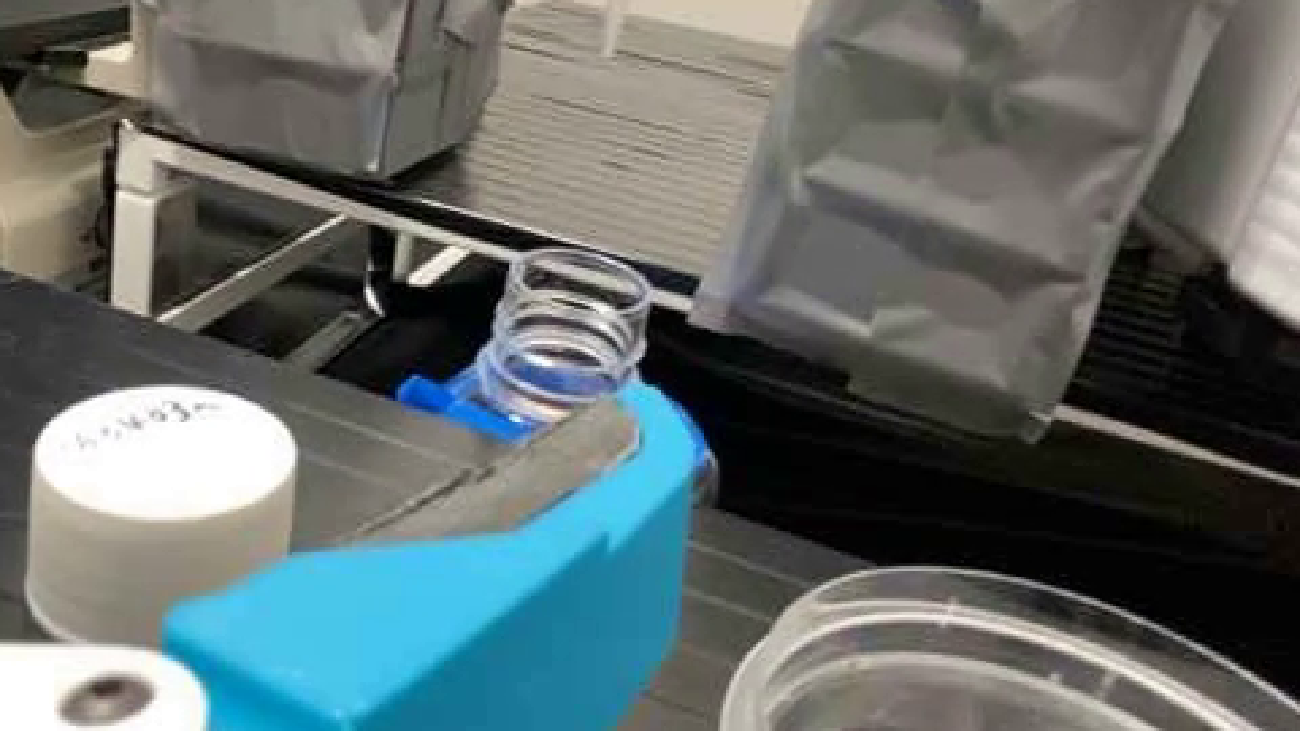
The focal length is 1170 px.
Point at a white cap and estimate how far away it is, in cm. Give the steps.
Position in the image: (158, 485)
Opposite edges: (30, 507), (289, 525)
Span in pixels = sqrt((289 - 30)^2 + (525 - 507)^2) = 260 px
True span ≈ 3.7 cm
Distance from the camera = focal length * true span / span in pixels = 1170 * 3.7 / 260 = 16.6 cm
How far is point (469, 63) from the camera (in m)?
0.424
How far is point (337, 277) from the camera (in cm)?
67.8
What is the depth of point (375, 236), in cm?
69.2
